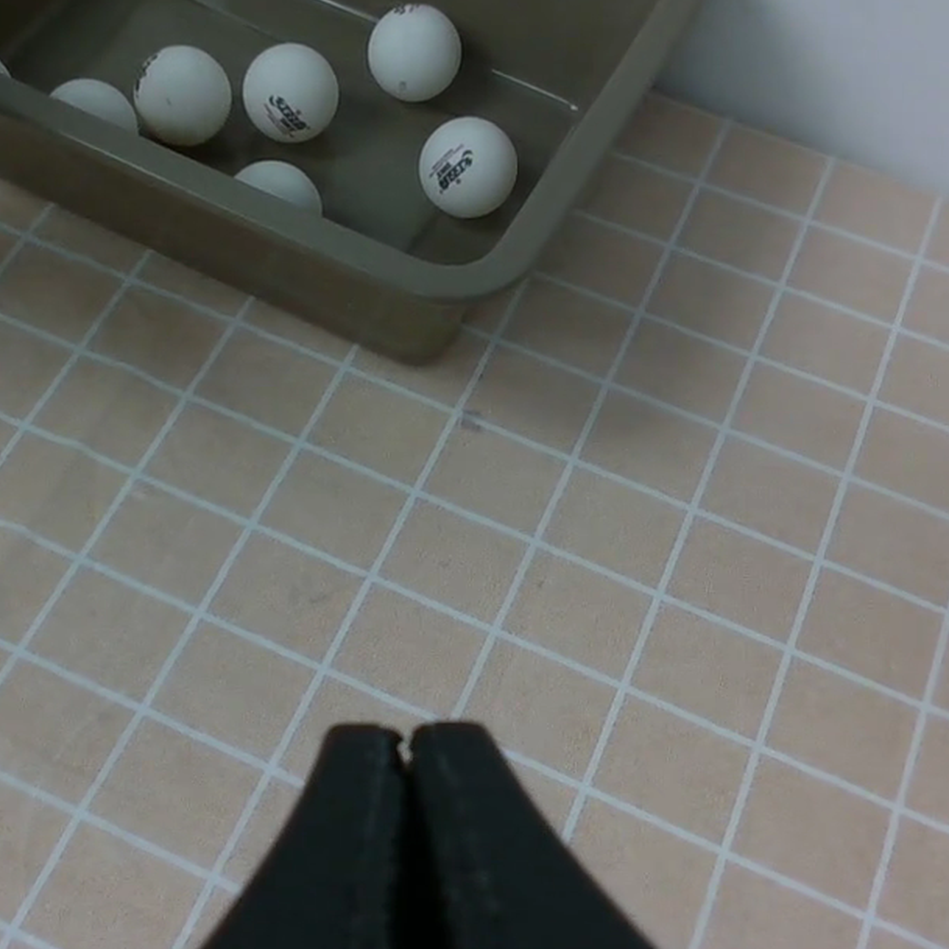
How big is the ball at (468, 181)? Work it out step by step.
Real span ≈ 3.9 cm
Edges: (468, 117), (468, 217)
Span in the image = 217 − 117 = 100 px
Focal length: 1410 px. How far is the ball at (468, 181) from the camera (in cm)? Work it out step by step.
Distance from the camera = focal length × real span ÷ span in the image = 1410 × 3.9 ÷ 100 = 55.0 cm
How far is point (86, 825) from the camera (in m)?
0.452
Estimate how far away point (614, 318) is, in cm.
56.9
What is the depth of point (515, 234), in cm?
47.1
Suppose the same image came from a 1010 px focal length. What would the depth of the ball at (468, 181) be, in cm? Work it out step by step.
Distance from the camera = focal length × real span ÷ span in the image = 1010 × 3.9 ÷ 100 = 39.4 cm
